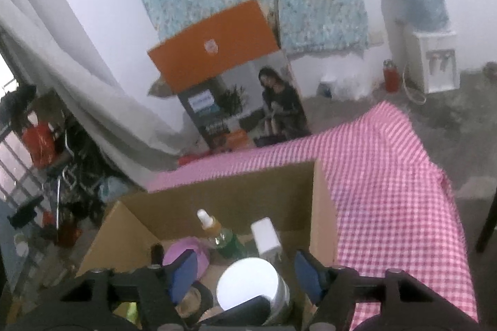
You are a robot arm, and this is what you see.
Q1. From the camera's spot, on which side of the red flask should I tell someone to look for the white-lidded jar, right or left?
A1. left

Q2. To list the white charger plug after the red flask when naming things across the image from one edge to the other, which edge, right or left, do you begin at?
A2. right

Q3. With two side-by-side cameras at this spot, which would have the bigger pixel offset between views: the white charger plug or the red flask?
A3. the white charger plug

